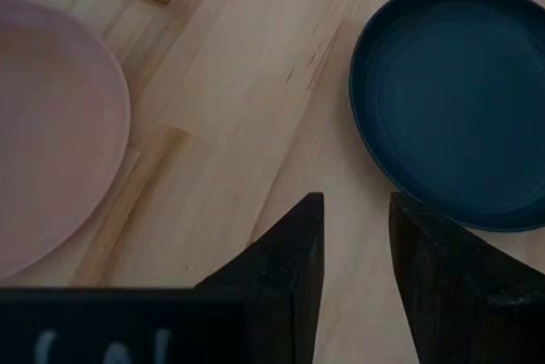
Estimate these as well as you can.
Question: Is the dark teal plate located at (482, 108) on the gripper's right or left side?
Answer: Right

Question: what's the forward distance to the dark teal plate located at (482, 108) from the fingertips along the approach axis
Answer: ~20.7 cm

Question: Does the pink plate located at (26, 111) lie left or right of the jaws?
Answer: Left

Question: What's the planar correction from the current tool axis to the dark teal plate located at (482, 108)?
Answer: Right 11.0 cm / down 2.5 cm

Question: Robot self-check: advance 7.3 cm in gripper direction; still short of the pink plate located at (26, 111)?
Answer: Yes

